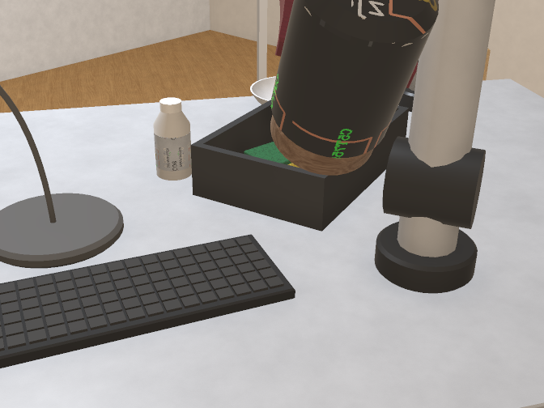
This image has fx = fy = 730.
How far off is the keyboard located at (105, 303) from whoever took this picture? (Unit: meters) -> approx. 0.756 m
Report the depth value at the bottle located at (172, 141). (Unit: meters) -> approx. 1.027 m
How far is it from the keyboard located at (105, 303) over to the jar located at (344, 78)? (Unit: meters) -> approx. 0.512 m
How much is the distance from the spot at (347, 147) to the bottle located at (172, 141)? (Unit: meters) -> approx. 0.700 m
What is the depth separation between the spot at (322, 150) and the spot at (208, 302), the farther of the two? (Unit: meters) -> approx. 0.409 m
